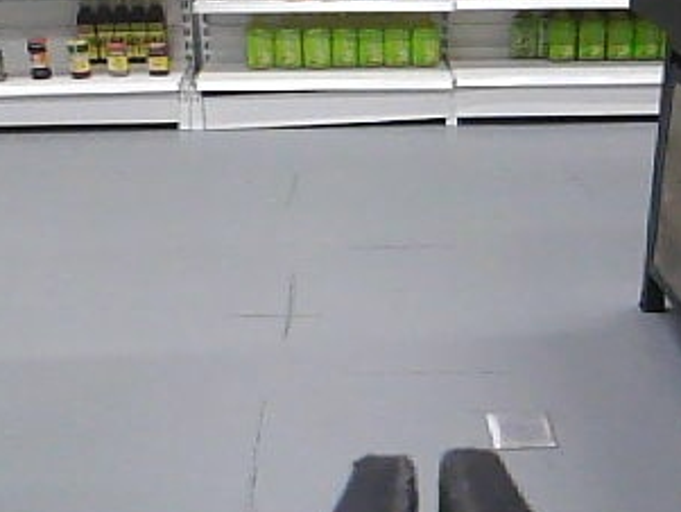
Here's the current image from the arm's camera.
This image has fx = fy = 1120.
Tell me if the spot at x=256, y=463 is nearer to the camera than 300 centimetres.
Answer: yes
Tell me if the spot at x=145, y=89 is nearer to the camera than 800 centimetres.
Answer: yes
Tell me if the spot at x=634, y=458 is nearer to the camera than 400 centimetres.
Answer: yes
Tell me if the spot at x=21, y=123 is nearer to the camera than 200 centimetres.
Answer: no
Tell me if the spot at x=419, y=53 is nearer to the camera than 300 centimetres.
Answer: no
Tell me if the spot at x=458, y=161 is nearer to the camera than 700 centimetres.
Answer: yes
